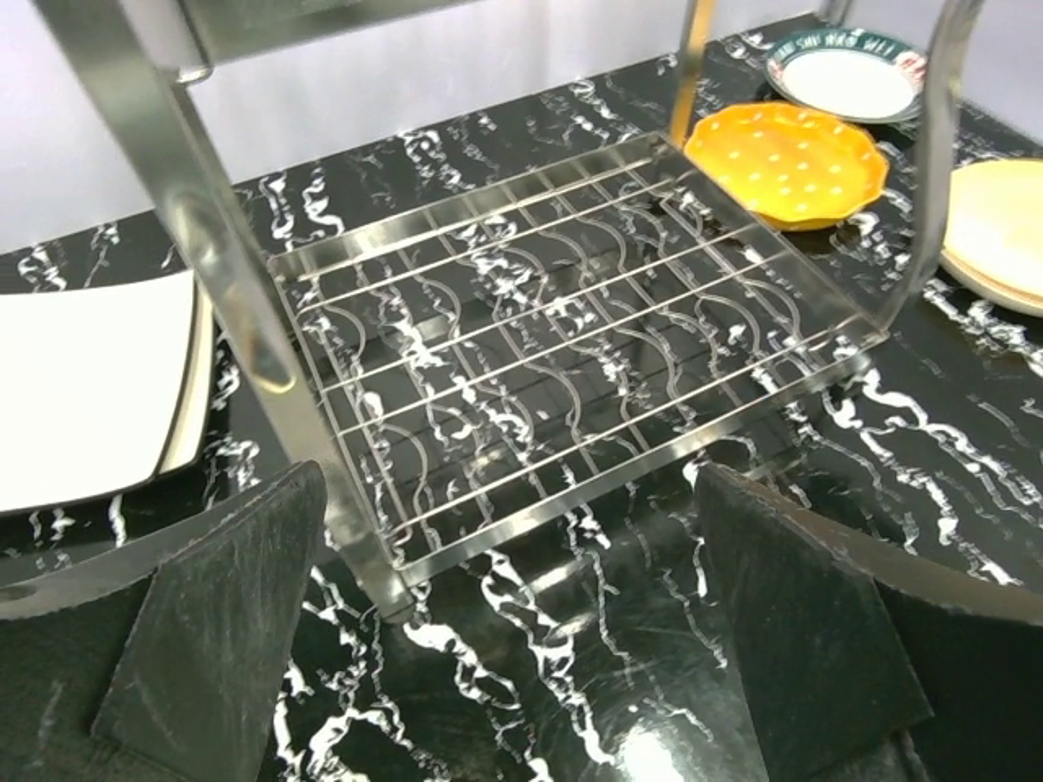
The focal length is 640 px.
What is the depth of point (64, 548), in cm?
43.9
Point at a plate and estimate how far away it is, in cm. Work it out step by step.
Pixel: (794, 163)
Opposite edges: (702, 120), (866, 203)
Size in the image = √((866 − 702)² + (203 − 120)²) = 184 px
True size ≈ 19.1 cm
Distance from the camera = focal length × true size / size in the image = 640 × 19.1 / 184 = 66.4 cm
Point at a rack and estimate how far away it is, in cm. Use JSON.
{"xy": [486, 357], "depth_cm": 52.9}
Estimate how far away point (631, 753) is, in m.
0.361
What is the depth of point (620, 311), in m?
0.554
